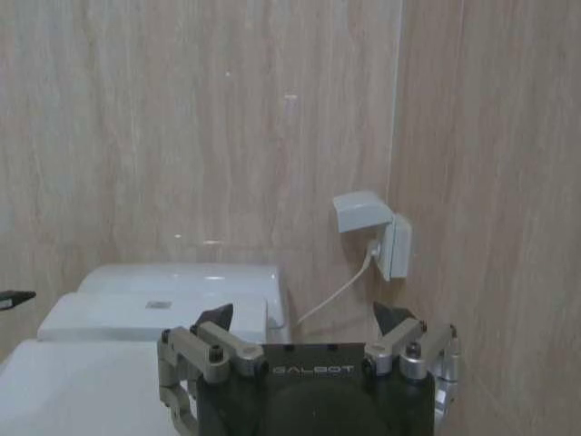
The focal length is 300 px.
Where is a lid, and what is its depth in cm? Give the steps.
Pixel: (82, 317)
Opposite edges: (48, 315), (265, 317)
Size in pixels = sqrt((265 - 48)**2 + (317 - 315)**2) = 217 px
Physical size ~ 36.9 cm
Distance = focal length * physical size / size in pixels = 300 * 36.9 / 217 = 51.0 cm
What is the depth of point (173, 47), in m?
0.675
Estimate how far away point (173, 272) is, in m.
0.638
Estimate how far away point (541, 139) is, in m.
0.320
